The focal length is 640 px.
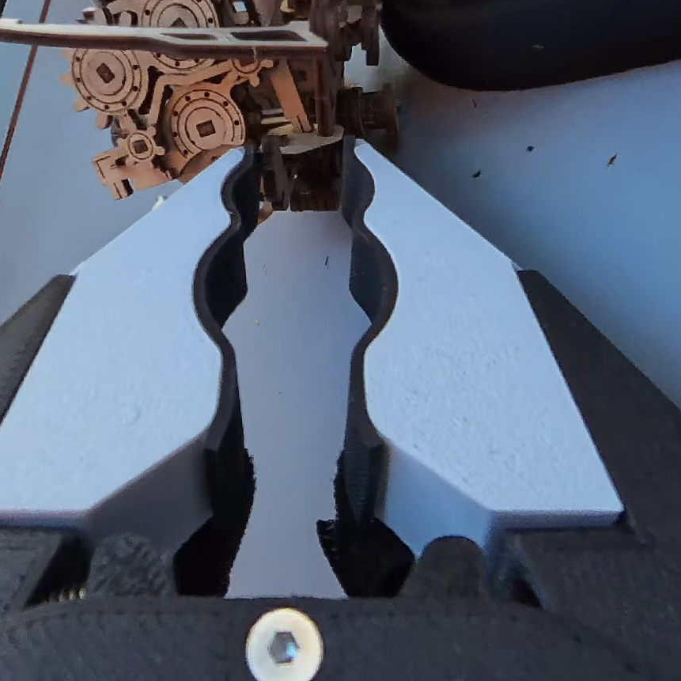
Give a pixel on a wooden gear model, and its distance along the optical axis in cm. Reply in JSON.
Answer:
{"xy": [202, 96], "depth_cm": 13.5}

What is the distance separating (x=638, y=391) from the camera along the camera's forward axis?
8.1cm

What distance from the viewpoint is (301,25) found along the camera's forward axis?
4.89 inches

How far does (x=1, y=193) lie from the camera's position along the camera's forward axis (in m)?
0.435

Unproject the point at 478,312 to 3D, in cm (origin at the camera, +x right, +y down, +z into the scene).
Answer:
(1.9, -0.5, 9.0)

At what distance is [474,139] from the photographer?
14.6cm

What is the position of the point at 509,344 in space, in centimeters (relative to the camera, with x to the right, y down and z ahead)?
(2.2, -0.1, 8.6)

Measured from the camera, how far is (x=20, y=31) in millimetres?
117

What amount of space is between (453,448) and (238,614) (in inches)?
1.12

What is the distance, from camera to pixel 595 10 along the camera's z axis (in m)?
0.111

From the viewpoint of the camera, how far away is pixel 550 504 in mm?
71

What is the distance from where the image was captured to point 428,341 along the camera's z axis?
0.282ft
